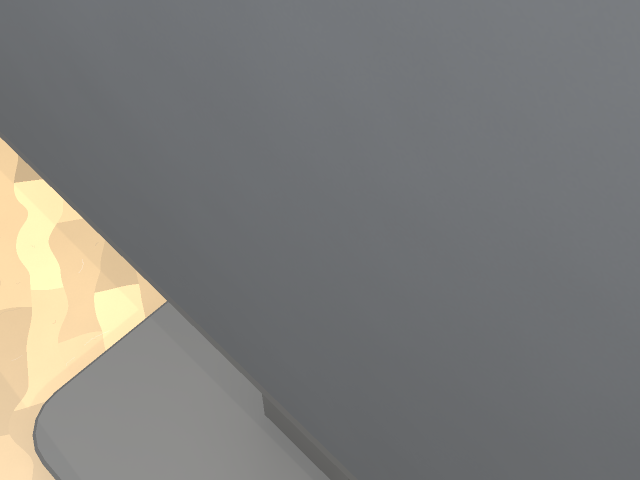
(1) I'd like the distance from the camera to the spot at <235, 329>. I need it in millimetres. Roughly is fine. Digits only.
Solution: 310
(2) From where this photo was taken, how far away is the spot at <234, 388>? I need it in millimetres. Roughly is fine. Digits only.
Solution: 420
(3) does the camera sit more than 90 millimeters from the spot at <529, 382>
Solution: Yep.
